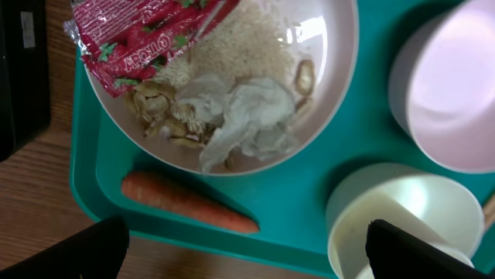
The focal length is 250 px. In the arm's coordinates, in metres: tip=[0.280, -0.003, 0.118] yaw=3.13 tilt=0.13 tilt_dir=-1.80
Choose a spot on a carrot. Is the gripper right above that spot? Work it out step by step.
Carrot: pixel (148, 188)
Where the gripper would land: (243, 131)
Error right in the image ≈ -0.075 m
Error up in the image ≈ -0.040 m
Image right, in the arm's axes = (cos(yaw), sin(yaw)) = (cos(3.13), sin(3.13)) = (-1.000, 0.012)
Image up, in the arm's axes = (-sin(yaw), cos(yaw)) = (-0.012, -1.000)
Move = error right · image right + error up · image up = -0.075 · (-1.000, 0.012) + (-0.040) · (-0.012, -1.000) = (0.075, 0.039) m
New position = tip + move = (0.280, -0.003) + (0.075, 0.039) = (0.355, 0.036) m
Distance to move = √(0.075² + 0.039²) = 0.085 m
Lined up (within 0.02 m)? 0.085 ≥ 0.02, so no
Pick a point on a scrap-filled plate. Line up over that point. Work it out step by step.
Scrap-filled plate: pixel (317, 23)
Where the gripper would land: (243, 131)
Error right in the image ≈ 0.052 m
Error up in the image ≈ 0.084 m
Image right, in the arm's axes = (cos(yaw), sin(yaw)) = (cos(3.13), sin(3.13)) = (-1.000, 0.012)
Image up, in the arm's axes = (-sin(yaw), cos(yaw)) = (-0.012, -1.000)
Move = error right · image right + error up · image up = 0.052 · (-1.000, 0.012) + 0.084 · (-0.012, -1.000) = (-0.053, -0.083) m
New position = tip + move = (0.280, -0.003) + (-0.053, -0.083) = (0.227, -0.086) m
Distance to move = √((-0.053)² + (-0.083)²) = 0.098 m
Lined up to begin with (within 0.02 m)? 0.098 ≥ 0.02, so no
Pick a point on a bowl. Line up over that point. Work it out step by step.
Bowl: pixel (442, 80)
Where the gripper would land: (243, 131)
Error right in the image ≈ 0.154 m
Error up in the image ≈ 0.045 m
Image right, in the arm's axes = (cos(yaw), sin(yaw)) = (cos(3.13), sin(3.13)) = (-1.000, 0.012)
Image up, in the arm's axes = (-sin(yaw), cos(yaw)) = (-0.012, -1.000)
Move = error right · image right + error up · image up = 0.154 · (-1.000, 0.012) + 0.045 · (-0.012, -1.000) = (-0.155, -0.043) m
New position = tip + move = (0.280, -0.003) + (-0.155, -0.043) = (0.125, -0.046) m
Distance to move = √((-0.155)² + (-0.043)²) = 0.161 m
Lined up to begin with (within 0.02 m)? 0.161 ≥ 0.02, so no
